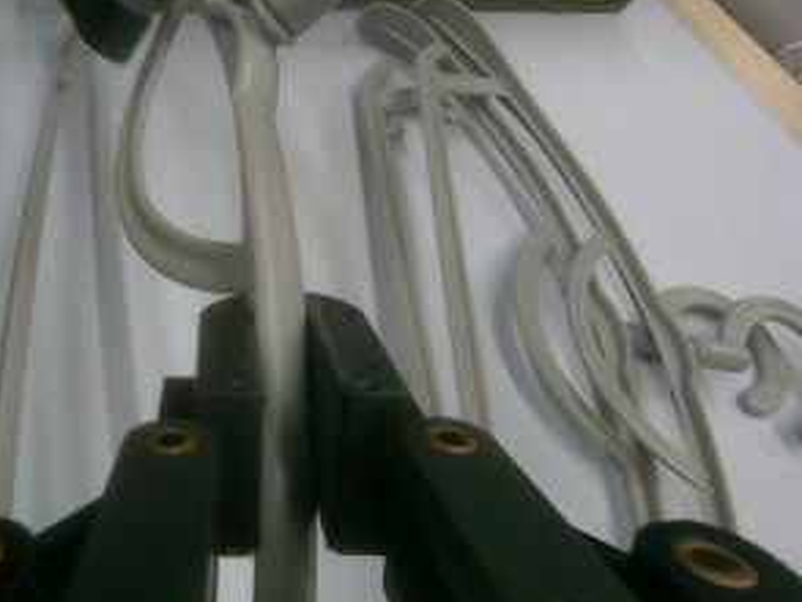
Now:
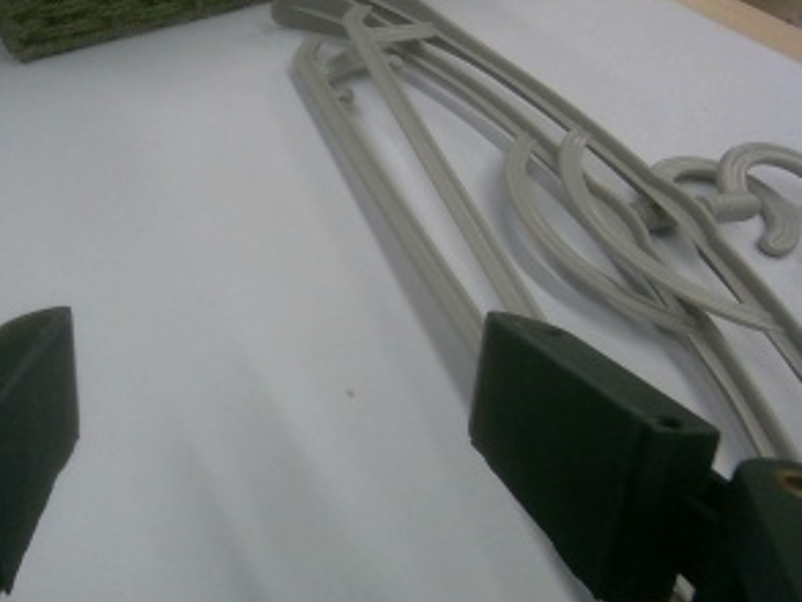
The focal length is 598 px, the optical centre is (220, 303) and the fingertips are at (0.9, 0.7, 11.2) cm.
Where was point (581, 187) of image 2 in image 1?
[583, 293]
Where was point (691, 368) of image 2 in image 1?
[620, 497]
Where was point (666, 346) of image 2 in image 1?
[606, 470]
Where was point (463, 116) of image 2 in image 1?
[506, 186]
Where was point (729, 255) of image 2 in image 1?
[694, 404]
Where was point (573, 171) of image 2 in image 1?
[581, 274]
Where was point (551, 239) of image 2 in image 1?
[535, 335]
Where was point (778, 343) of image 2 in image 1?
[704, 504]
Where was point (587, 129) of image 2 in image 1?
[614, 236]
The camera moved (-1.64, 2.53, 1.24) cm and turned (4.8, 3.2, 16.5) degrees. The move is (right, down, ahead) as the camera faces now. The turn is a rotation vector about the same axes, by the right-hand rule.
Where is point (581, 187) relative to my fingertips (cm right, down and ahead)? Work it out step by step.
Same point in image 1: (583, 293)
Lens distortion: small
With the camera's turn undone = (583, 293) rotated by (-4.8, -3.2, -16.5) degrees = (528, 248)
Disparity in y = 248 - 187 = 61 px
Pixels from centre = 248 - 303 = -55 px
Depth = (focal length × move down - pixels from centre × move ahead) / disparity = (598 × 2.53 - (-55) × 1.24) / 61 = (1512.94 - (-68.2)) / 61 = 1581.14 / 61 = 25.9 cm
Right of the camera ≈ 15.8 cm
Down from the camera ≈ -5.1 cm
Offset = (right, down, depth) - fingertips = (15.8, -5.1, 25.9) - (0.9, 0.7, 11.2) = (14.9, -5.8, 14.7) cm
Between the fingers? no
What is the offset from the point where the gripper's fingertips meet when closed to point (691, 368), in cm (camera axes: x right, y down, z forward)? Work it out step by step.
Same point in image 1: (620, 497)
Lens distortion: small
With the camera's turn undone = (620, 497) rotated by (-4.8, -3.2, -16.5) degrees = (626, 428)
Disparity in x = 626 - 691 = -65 px
Pixels from centre = 626 - 220 = 406 px
Depth = (focal length × move right - pixels from centre × move ahead) / disparity = (598 × (-1.64) - 406 × 1.24) / (-65) = (-980.72 - 503.44) / (-65) = -1484.16 / (-65) = 22.8 cm
Right of the camera ≈ 18.2 cm
Down from the camera ≈ 2.5 cm
Offset = (right, down, depth) - fingertips = (18.2, 2.5, 22.8) - (0.9, 0.7, 11.2) = (17.3, 1.8, 11.6) cm
Between the fingers? no
